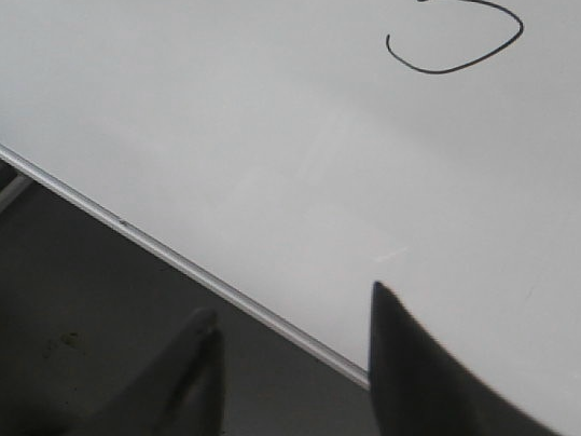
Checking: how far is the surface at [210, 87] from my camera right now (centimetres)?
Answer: approximately 43.6cm
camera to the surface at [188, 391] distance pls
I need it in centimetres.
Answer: approximately 8.4cm
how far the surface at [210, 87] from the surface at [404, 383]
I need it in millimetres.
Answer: approximately 382mm
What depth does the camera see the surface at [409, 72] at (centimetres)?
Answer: approximately 36.1cm
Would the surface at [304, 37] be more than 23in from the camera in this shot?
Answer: no
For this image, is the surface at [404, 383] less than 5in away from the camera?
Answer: yes
